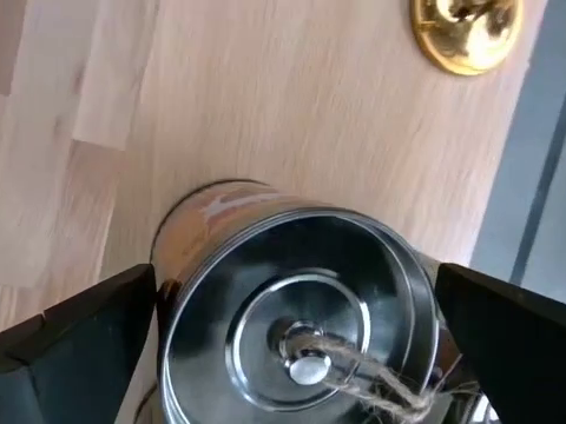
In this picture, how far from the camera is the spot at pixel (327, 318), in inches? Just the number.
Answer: 4.1
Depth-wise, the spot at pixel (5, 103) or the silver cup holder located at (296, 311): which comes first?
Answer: silver cup holder located at (296, 311)
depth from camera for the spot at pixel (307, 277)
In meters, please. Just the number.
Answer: 0.100
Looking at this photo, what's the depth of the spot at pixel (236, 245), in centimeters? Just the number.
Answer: 9.0
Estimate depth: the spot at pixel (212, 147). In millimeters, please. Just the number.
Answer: 169
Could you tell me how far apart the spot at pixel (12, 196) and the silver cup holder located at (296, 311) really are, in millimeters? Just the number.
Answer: 266
